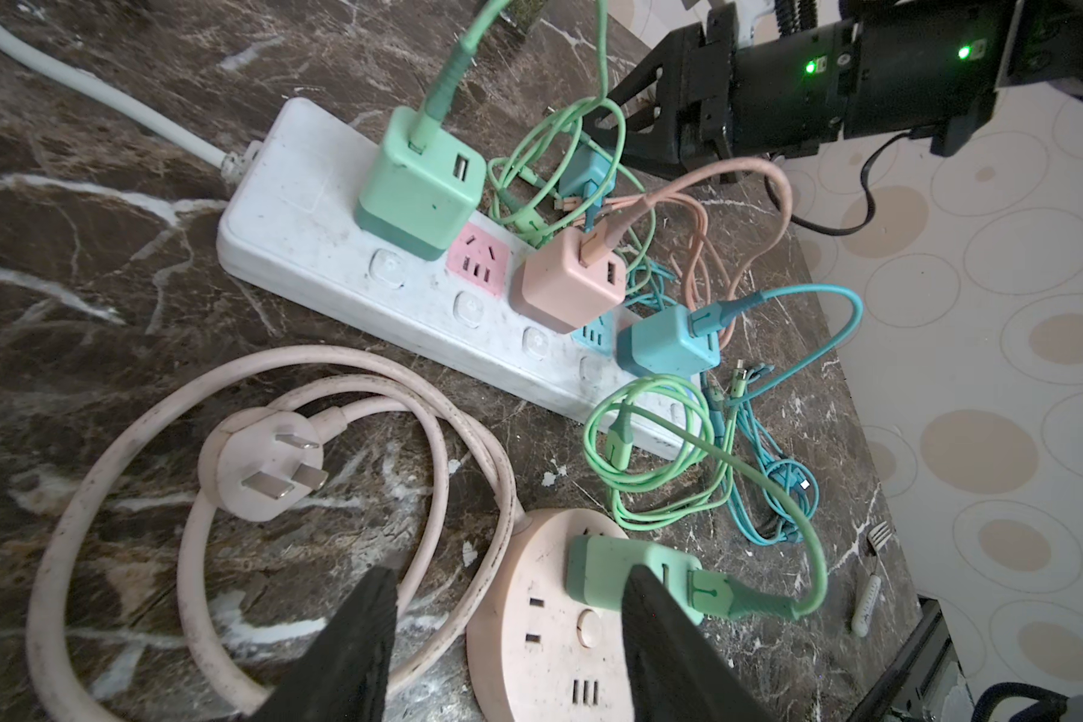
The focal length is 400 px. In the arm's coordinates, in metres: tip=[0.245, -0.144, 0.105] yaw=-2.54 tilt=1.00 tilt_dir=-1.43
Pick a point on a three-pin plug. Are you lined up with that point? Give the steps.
Three-pin plug: pixel (266, 461)
Spot straight below the gripper: (368, 571)
Gap right in the image ≈ -0.046 m
Gap up in the image ≈ 0.035 m
Image right, in the arm's axes = (cos(yaw), sin(yaw)) = (cos(-2.54), sin(-2.54)) = (-0.824, -0.566)
Image up, in the arm's axes = (-sin(yaw), cos(yaw)) = (0.566, -0.824)
Move = gap right × image right + gap up × image up = -0.046 × (-0.824, -0.566) + 0.035 × (0.566, -0.824) = (0.058, -0.003) m
New position = tip + move = (0.245, -0.144) + (0.058, -0.003) = (0.303, -0.147) m
Length of the move = √(0.058² + (-0.003)²) = 0.058 m
Lined up (within 0.02 m)? 0.058 ≥ 0.02, so no
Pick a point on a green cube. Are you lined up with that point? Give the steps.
Green cube: pixel (609, 573)
Spot straight below the gripper: (368, 571)
Gap right in the image ≈ 0.082 m
Gap up in the image ≈ -0.001 m
Image right, in the arm's axes = (cos(yaw), sin(yaw)) = (cos(-2.54), sin(-2.54)) = (-0.824, -0.566)
Image up, in the arm's axes = (-sin(yaw), cos(yaw)) = (0.566, -0.824)
Move = gap right × image right + gap up × image up = 0.082 × (-0.824, -0.566) + (-0.001) × (0.566, -0.824) = (-0.068, -0.046) m
New position = tip + move = (0.245, -0.144) + (-0.068, -0.046) = (0.177, -0.190) m
Length of the move = √((-0.068)² + (-0.046)²) = 0.082 m
Lined up (within 0.02 m)? 0.082 ≥ 0.02, so no
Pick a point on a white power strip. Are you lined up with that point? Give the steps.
White power strip: pixel (308, 206)
Spot straight below the gripper: (368, 571)
Gap right in the image ≈ -0.050 m
Gap up in the image ≈ 0.130 m
Image right, in the arm's axes = (cos(yaw), sin(yaw)) = (cos(-2.54), sin(-2.54)) = (-0.824, -0.566)
Image up, in the arm's axes = (-sin(yaw), cos(yaw)) = (0.566, -0.824)
Move = gap right × image right + gap up × image up = -0.050 × (-0.824, -0.566) + 0.130 × (0.566, -0.824) = (0.115, -0.079) m
New position = tip + move = (0.245, -0.144) + (0.115, -0.079) = (0.360, -0.223) m
Length of the move = √(0.115² + (-0.079)²) = 0.140 m
Lined up (within 0.02 m)? 0.140 ≥ 0.02, so no
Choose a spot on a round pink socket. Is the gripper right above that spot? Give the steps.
Round pink socket: pixel (558, 645)
Spot straight below the gripper: (368, 571)
Gap right in the image ≈ 0.078 m
Gap up in the image ≈ -0.029 m
Image right, in the arm's axes = (cos(yaw), sin(yaw)) = (cos(-2.54), sin(-2.54)) = (-0.824, -0.566)
Image up, in the arm's axes = (-sin(yaw), cos(yaw)) = (0.566, -0.824)
Move = gap right × image right + gap up × image up = 0.078 × (-0.824, -0.566) + (-0.029) × (0.566, -0.824) = (-0.081, -0.020) m
New position = tip + move = (0.245, -0.144) + (-0.081, -0.020) = (0.164, -0.164) m
Length of the move = √((-0.081)² + (-0.020)²) = 0.083 m
Lined up (within 0.02 m)? 0.083 ≥ 0.02, so no
